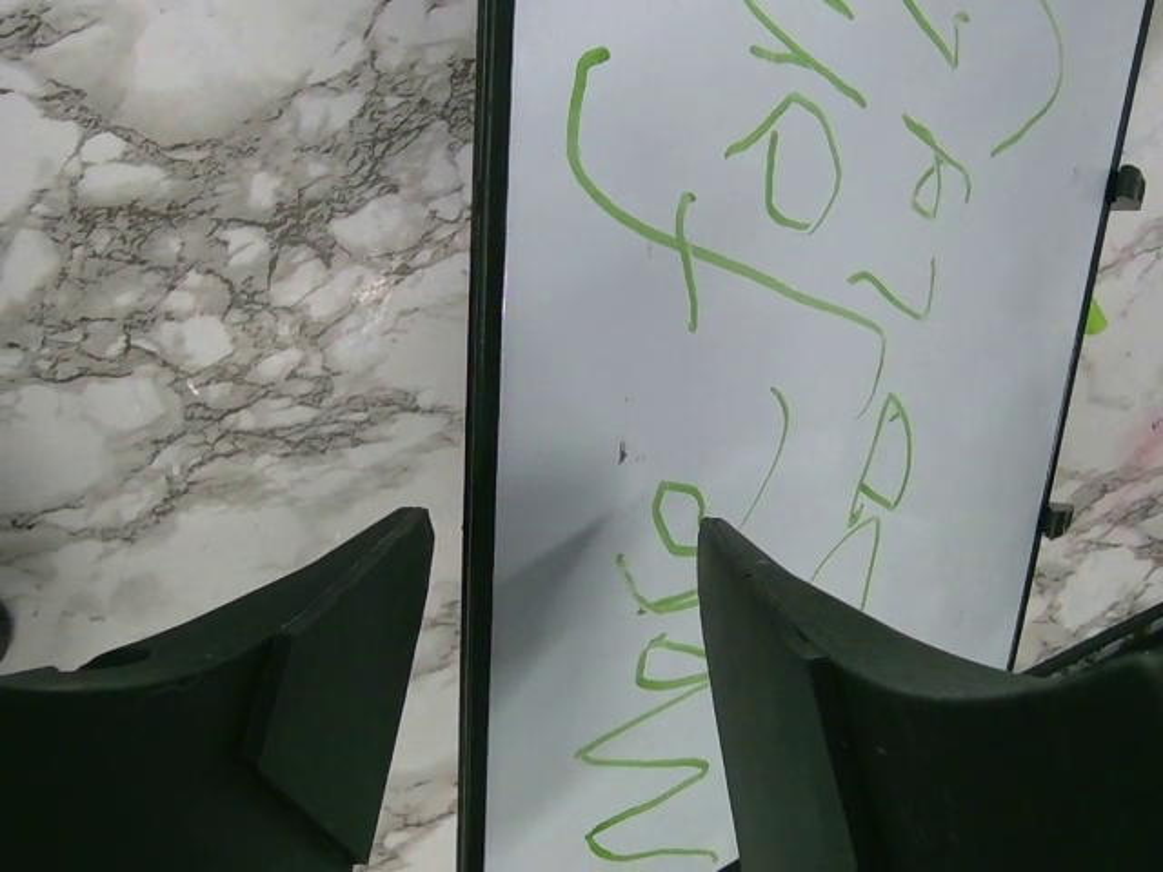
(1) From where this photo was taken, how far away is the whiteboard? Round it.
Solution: 8 inches
